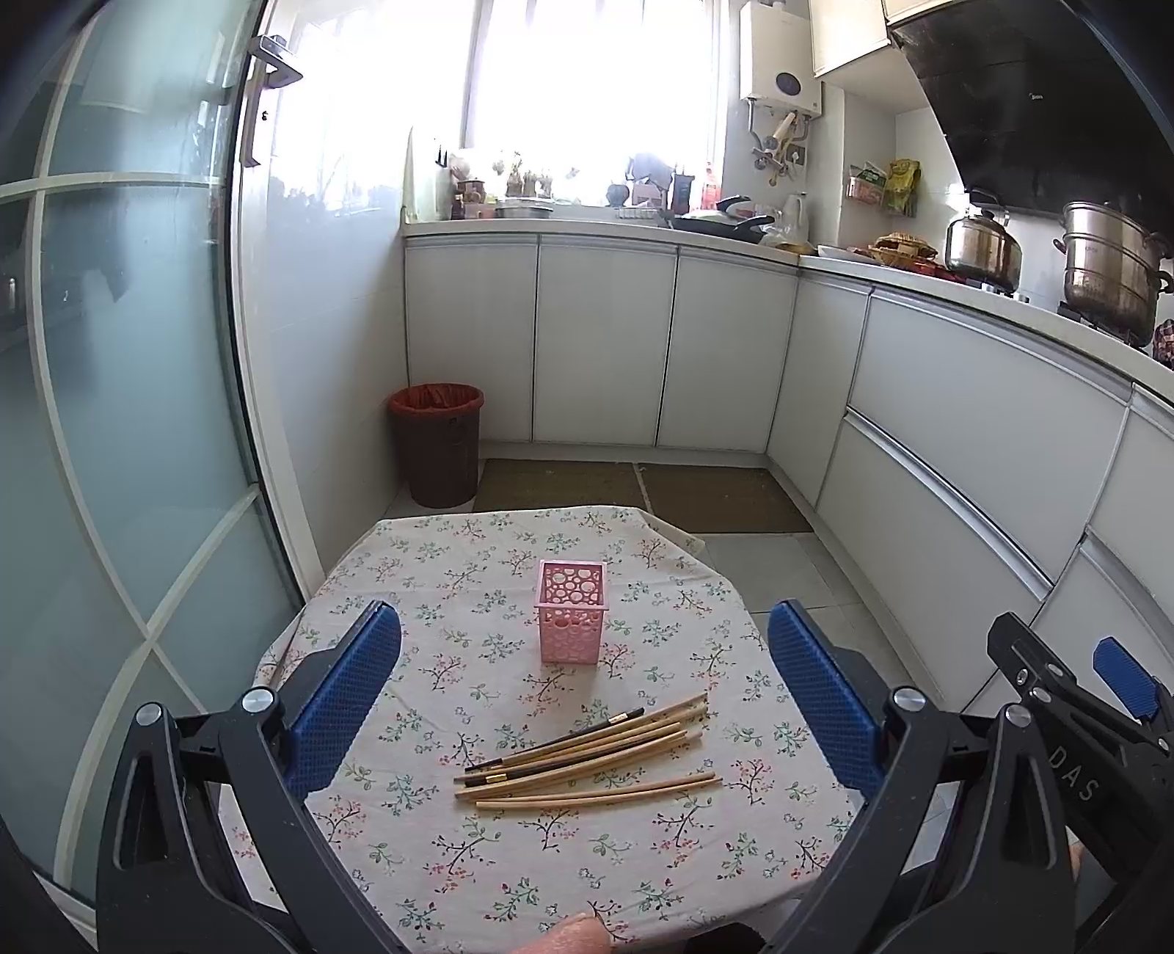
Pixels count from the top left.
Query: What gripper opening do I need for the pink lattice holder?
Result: To grasp the pink lattice holder, the gripper must open about 7.1 cm.
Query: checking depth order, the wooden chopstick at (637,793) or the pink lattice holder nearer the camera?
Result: The wooden chopstick at (637,793) and the pink lattice holder differ in depth, and the closer of them is the wooden chopstick.
